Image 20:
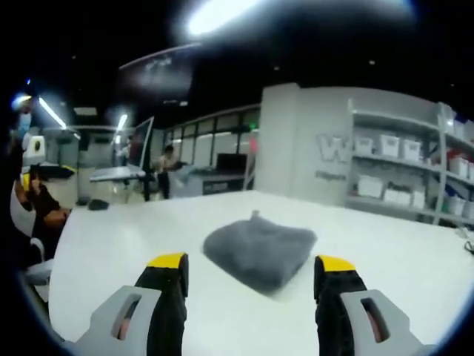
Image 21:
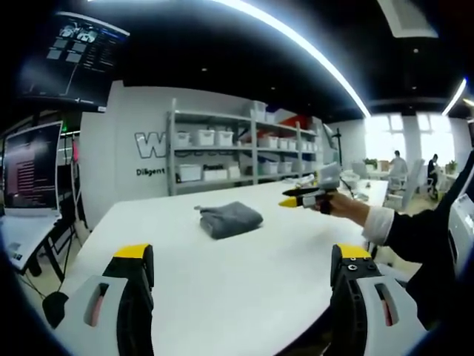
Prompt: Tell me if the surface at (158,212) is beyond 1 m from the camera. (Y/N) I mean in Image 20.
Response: N

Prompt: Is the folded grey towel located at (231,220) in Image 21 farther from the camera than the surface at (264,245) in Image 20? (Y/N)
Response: Y

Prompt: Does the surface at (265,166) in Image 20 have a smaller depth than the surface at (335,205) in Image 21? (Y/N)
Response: N

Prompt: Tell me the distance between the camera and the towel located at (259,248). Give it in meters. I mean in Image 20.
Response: 0.27

